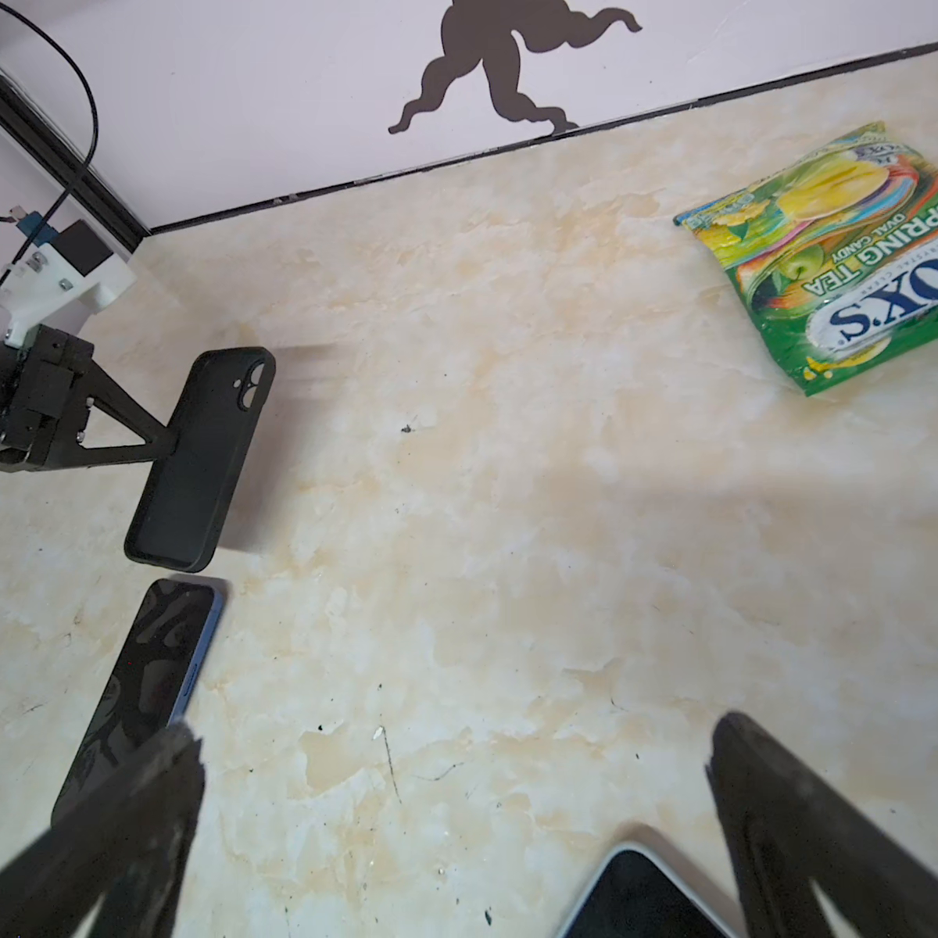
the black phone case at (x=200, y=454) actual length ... 15.0 cm
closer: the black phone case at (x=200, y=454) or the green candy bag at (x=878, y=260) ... the green candy bag
